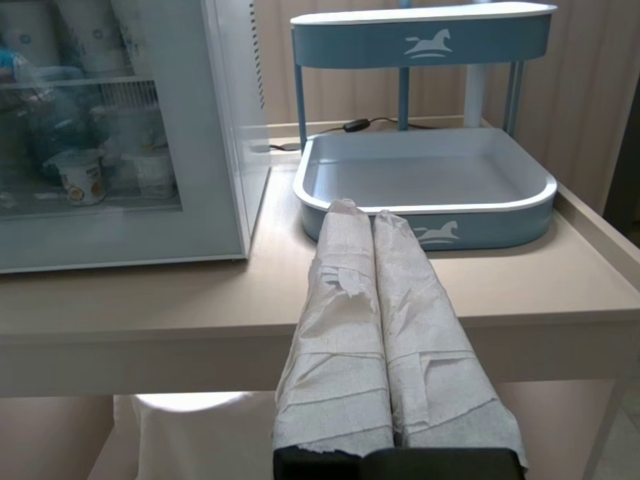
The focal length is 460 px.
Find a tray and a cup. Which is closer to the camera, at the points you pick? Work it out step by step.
Tray: pixel (456, 179), depth ≈ 74.9 cm
Cup: pixel (97, 29), depth ≈ 59.2 cm
Compare the depths: 59.2 < 74.9
Closer to the camera: cup
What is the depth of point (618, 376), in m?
0.522
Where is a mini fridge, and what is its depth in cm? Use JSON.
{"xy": [15, 156], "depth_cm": 52.2}
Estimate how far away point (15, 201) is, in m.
0.521
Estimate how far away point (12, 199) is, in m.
0.519
